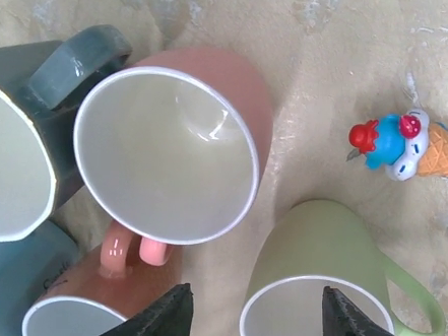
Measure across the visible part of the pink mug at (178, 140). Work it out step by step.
Real size: about 8.0 cm
Opposite edges: (139, 62), (225, 233)
Size in the image = sqrt((225 - 139)^2 + (233 - 62)^2) = 191 px
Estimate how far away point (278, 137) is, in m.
0.281
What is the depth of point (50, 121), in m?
0.182
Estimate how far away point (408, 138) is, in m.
0.234
